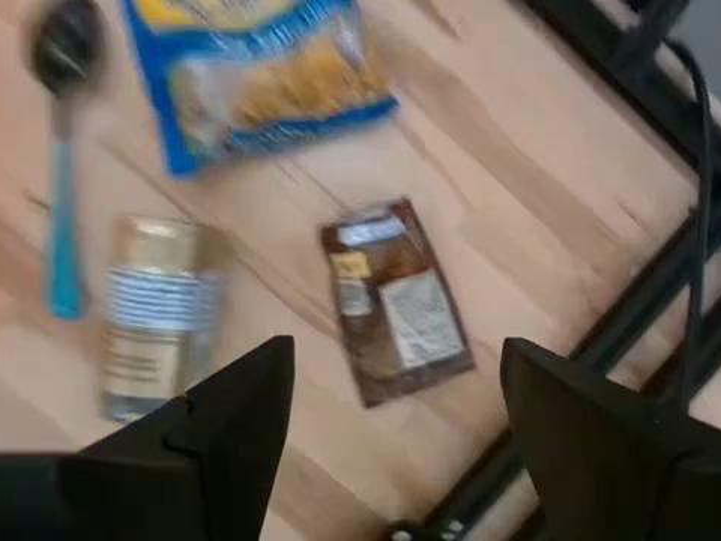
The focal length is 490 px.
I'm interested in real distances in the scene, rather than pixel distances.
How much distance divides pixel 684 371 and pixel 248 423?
0.343 metres

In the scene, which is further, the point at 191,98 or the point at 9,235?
the point at 9,235

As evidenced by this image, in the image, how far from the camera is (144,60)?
0.269 m

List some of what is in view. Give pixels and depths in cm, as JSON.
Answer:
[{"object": "blue snack bag", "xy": [254, 68], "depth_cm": 26.3}, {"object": "brown packet", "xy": [395, 301], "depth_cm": 31.6}, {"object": "can", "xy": [149, 314], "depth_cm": 25.4}]

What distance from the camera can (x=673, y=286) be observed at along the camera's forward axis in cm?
32.2

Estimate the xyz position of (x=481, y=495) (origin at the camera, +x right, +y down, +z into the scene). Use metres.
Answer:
(0.080, 0.148, 0.322)

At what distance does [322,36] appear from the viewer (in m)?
0.271

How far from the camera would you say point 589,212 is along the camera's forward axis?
0.330 m

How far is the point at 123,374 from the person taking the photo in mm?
257

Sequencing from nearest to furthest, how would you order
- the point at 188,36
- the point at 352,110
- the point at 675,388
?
the point at 188,36
the point at 352,110
the point at 675,388

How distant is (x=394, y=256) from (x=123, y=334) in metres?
0.164

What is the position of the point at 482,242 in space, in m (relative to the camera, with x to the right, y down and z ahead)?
(0.081, -0.018, 0.325)

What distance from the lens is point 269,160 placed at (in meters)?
0.311

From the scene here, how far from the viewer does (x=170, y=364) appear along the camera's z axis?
0.855 ft

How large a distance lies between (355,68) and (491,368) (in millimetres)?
211

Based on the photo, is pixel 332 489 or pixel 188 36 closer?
pixel 188 36

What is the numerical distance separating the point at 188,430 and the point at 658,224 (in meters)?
0.357

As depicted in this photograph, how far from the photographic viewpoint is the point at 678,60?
0.312 meters
